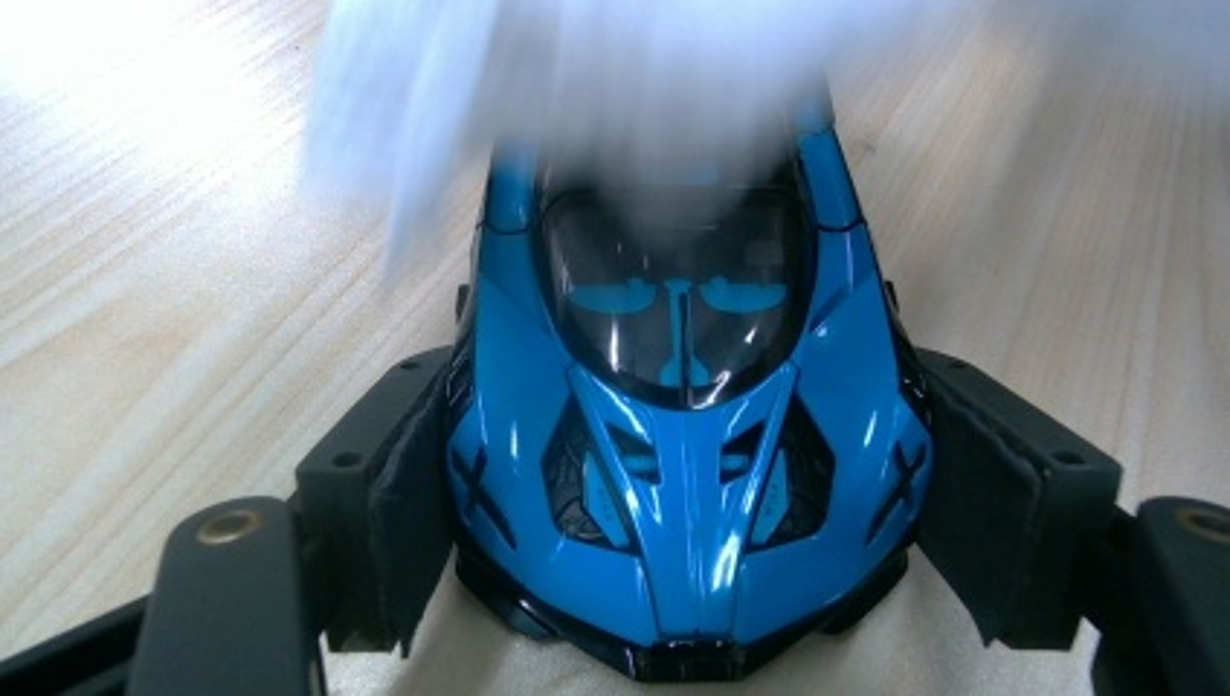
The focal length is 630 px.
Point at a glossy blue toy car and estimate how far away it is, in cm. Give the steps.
Location: (688, 453)
Opposite edges: (447, 436), (918, 374)
Apparent span = sqrt((918 - 447)^2 + (436 - 374)^2) = 475 px
Real span ≈ 6.3 cm
Depth = focal length * real span / apparent span = 630 * 6.3 / 475 = 8.4 cm
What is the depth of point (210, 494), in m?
0.10
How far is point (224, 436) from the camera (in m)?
0.11
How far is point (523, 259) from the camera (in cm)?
9.8
